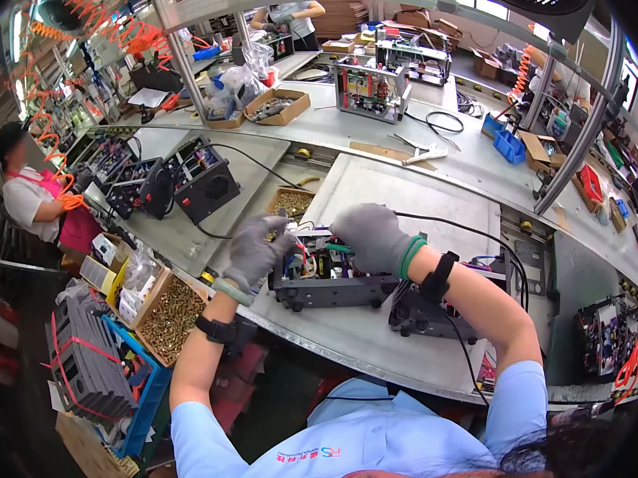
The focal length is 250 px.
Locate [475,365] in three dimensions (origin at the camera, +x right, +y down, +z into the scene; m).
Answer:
(0.385, 0.308, 0.443)

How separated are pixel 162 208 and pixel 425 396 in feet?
3.31

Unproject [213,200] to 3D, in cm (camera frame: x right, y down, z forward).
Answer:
(-33.6, -12.0, 71.9)

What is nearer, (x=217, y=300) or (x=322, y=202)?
(x=217, y=300)

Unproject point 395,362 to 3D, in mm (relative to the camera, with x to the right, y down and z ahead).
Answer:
(172, 272, 471)

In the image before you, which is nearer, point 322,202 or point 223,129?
point 322,202

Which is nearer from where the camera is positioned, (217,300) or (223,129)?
(217,300)

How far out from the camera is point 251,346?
86.6cm

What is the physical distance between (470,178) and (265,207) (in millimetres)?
720

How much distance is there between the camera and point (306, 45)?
1471 millimetres

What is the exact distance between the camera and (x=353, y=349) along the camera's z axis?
50.7 cm

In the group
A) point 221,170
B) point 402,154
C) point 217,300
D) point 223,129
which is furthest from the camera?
point 223,129

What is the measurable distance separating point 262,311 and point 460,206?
2.154 ft

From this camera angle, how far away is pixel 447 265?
297 millimetres

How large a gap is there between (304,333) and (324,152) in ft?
2.06

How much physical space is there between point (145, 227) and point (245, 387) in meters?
0.73

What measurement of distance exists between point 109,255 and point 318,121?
1000mm

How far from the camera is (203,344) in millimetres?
320

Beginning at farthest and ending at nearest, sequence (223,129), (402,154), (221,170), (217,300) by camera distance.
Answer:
(223,129), (402,154), (221,170), (217,300)

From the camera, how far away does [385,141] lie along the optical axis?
2.746 feet

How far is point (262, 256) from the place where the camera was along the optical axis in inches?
15.09

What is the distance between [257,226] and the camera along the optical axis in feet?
1.35

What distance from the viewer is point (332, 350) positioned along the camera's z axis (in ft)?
1.67
